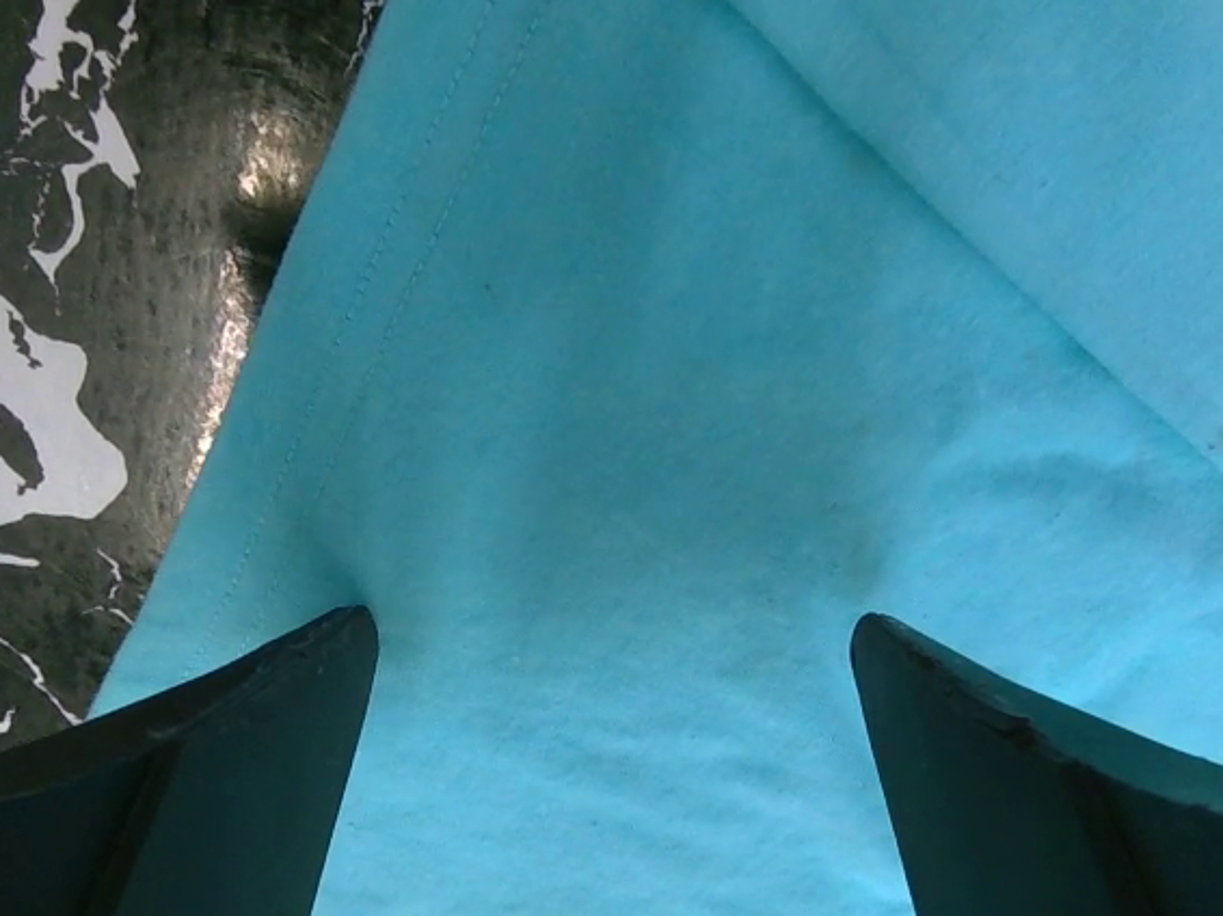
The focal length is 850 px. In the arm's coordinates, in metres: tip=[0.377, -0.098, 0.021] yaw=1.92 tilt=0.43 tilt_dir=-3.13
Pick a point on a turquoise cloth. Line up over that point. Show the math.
Turquoise cloth: at (666, 361)
Spot straight below the gripper: (605, 608)
Error right in the image ~ 0.010 m
Error up in the image ~ 0.047 m
Image right, in the arm's axes = (cos(yaw), sin(yaw)) = (cos(1.92), sin(1.92)) = (-0.342, 0.940)
Image up, in the arm's axes = (-sin(yaw), cos(yaw)) = (-0.940, -0.342)
Move = error right * image right + error up * image up = 0.010 * (-0.342, 0.940) + 0.047 * (-0.940, -0.342) = (-0.048, -0.007) m
New position = tip + move = (0.377, -0.098) + (-0.048, -0.007) = (0.329, -0.105) m
Distance to move = sqrt((-0.048)**2 + (-0.007)**2) = 0.049 m
Lined up to begin with (within 0.02 m)? 0.049 >= 0.02, so no
